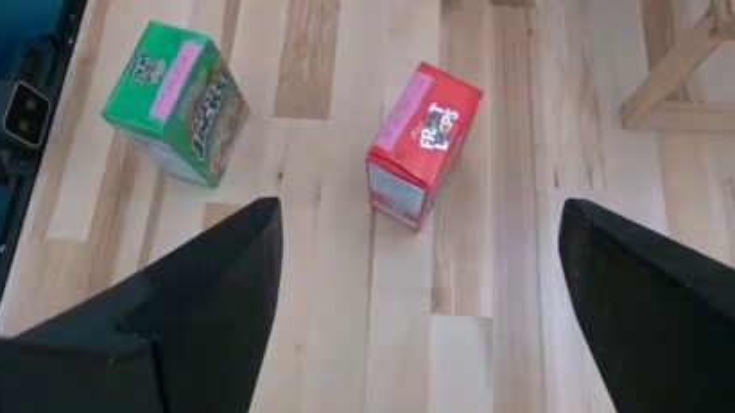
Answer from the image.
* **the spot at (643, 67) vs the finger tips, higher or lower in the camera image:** higher
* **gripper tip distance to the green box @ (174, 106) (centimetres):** 28.2
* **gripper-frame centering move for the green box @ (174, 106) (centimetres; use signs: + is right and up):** (-13.2, -5.8)
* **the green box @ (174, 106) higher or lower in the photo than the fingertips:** higher
